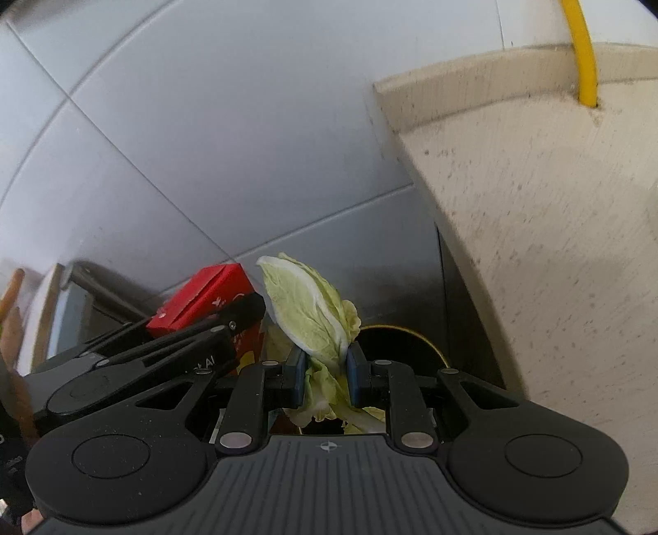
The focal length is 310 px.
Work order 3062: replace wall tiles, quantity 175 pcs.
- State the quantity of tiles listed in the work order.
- 175 pcs
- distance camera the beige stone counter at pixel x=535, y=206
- Roughly 14.7 cm
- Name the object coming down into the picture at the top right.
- It is a yellow hose or tube.
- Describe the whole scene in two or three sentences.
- A black two-jawed gripper reaches in from the bottom of the view and holds a leafy, pale green and white vegetable piece above a dark, gold-rimmed opening. A red box and other clutter sit to the left, with a beige speckled counter on the right. Pale tiles cover the wall behind.
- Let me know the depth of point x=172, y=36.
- Roughly 13.8 cm
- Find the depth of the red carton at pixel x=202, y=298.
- Roughly 17.3 cm
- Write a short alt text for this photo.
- A black gripper holds a pale green leafy vegetable beside a beige counter and a tiled wall.
